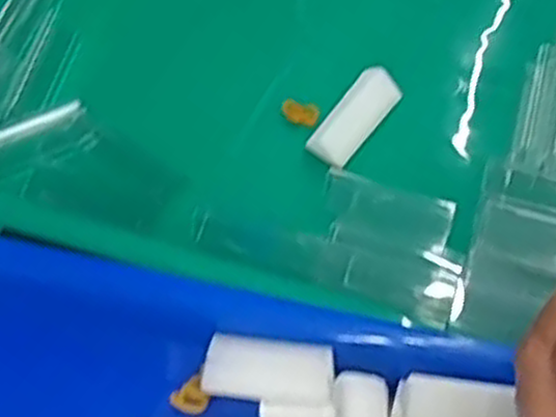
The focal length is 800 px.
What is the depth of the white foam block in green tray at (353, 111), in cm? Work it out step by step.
Opposite edges: (390, 74), (320, 160)
Actual size ≈ 4.8 cm
Size in pixels = √((390 - 320)² + (160 - 74)²) = 111 px
Distance from the camera = focal length · actual size / size in pixels = 800 · 4.8 / 111 = 34.6 cm
